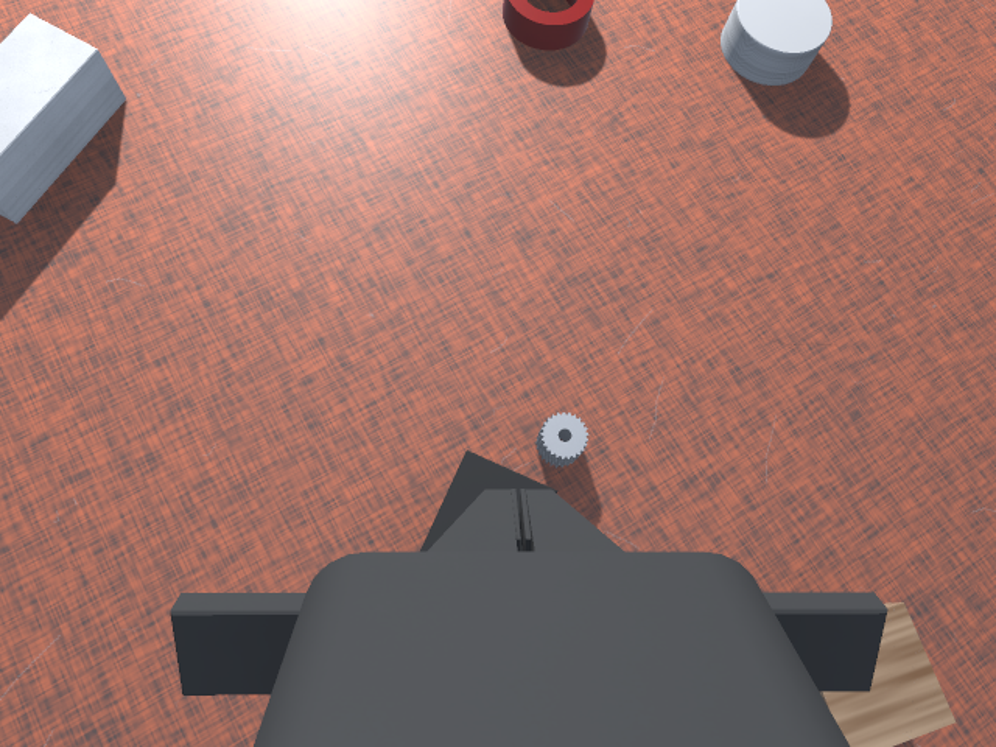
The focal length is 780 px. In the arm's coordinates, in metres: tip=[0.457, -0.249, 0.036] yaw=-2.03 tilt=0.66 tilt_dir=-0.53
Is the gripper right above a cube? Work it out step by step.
Cube: pixel (894, 691)
Spot straight below the gripper: (487, 549)
Error right in the image ≈ 0.155 m
Error up in the image ≈ -0.050 m
Image right, in the arm's axes = (cos(yaw), sin(yaw)) = (cos(-2.03), sin(-2.03)) = (-0.443, -0.896)
Image up, in the arm's axes = (-sin(yaw), cos(yaw)) = (0.896, -0.443)
Move = error right × image right + error up × image up = 0.155 × (-0.443, -0.896) + (-0.050) × (0.896, -0.443) = (-0.113, -0.117) m
New position = tip + move = (0.457, -0.249) + (-0.113, -0.117) = (0.344, -0.366) m
Distance to move = √((-0.113)² + (-0.117)²) = 0.163 m
Lined up (within 0.02 m)? 0.163 ≥ 0.02, so no
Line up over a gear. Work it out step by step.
Gear: pixel (567, 433)
Spot straight below the gripper: (487, 549)
Error right in the image ≈ 0.039 m
Error up in the image ≈ 0.056 m
Image right, in the arm's axes = (cos(yaw), sin(yaw)) = (cos(-2.03), sin(-2.03)) = (-0.443, -0.896)
Image up, in the arm's axes = (-sin(yaw), cos(yaw)) = (0.896, -0.443)
Move = error right × image right + error up × image up = 0.039 × (-0.443, -0.896) + 0.056 × (0.896, -0.443) = (0.033, -0.060) m
New position = tip + move = (0.457, -0.249) + (0.033, -0.060) = (0.490, -0.309) m
Distance to move = √(0.033² + (-0.060)²) = 0.068 m
Lined up before moving (within 0.02 m)? 0.068 ≥ 0.02, so no
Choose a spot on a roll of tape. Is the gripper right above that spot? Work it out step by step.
Roll of tape: pixel (547, 25)
Spot straight below the gripper: (487, 549)
Error right in the image ≈ 0.034 m
Error up in the image ≈ 0.277 m
Image right, in the arm's axes = (cos(yaw), sin(yaw)) = (cos(-2.03), sin(-2.03)) = (-0.443, -0.896)
Image up, in the arm's axes = (-sin(yaw), cos(yaw)) = (0.896, -0.443)
Move = error right × image right + error up × image up = 0.034 × (-0.443, -0.896) + 0.277 × (0.896, -0.443) = (0.233, -0.153) m
New position = tip + move = (0.457, -0.249) + (0.233, -0.153) = (0.690, -0.402) m
Distance to move = √(0.233² + (-0.153)²) = 0.279 m
Lined up (within 0.02 m)? 0.279 ≥ 0.02, so no
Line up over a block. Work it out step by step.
Block: pixel (47, 108)
Spot straight below the gripper: (487, 549)
Error right in the image ≈ -0.199 m
Error up in the image ≈ 0.198 m
Image right, in the arm's axes = (cos(yaw), sin(yaw)) = (cos(-2.03), sin(-2.03)) = (-0.443, -0.896)
Image up, in the arm's axes = (-sin(yaw), cos(yaw)) = (0.896, -0.443)
Move = error right × image right + error up × image up = -0.199 × (-0.443, -0.896) + 0.198 × (0.896, -0.443) = (0.266, 0.091) m
New position = tip + move = (0.457, -0.249) + (0.266, 0.091) = (0.723, -0.158) m
Distance to move = √(0.266² + 0.091²) = 0.281 m
Lined up before moving (within 0.02 m)? 0.281 ≥ 0.02, so no
